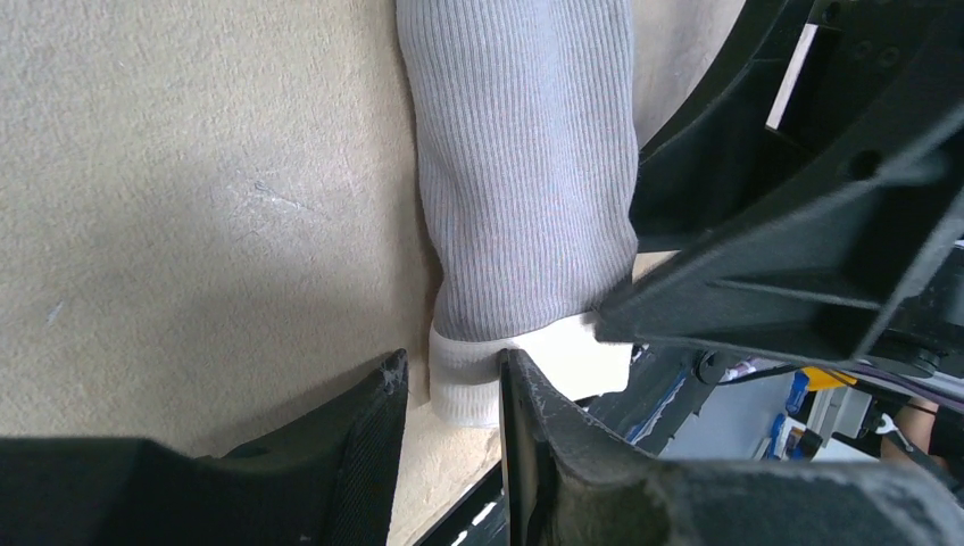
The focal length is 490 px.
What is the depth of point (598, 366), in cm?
16.4
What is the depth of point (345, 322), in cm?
13.3
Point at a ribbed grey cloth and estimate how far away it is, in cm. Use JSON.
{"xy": [520, 63], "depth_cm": 11.3}
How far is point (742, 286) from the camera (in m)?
0.141
